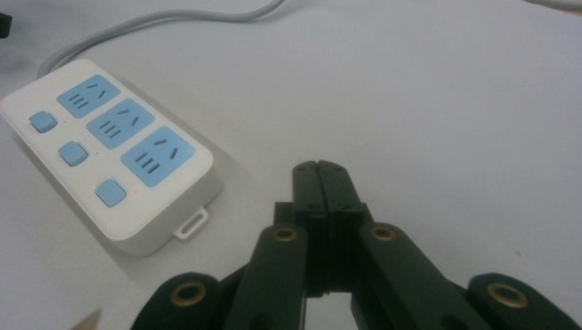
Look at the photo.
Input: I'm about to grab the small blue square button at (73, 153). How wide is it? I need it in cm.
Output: Probably around 1.2 centimeters.
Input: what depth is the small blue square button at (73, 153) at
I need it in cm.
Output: Its depth is about 17.7 centimeters.
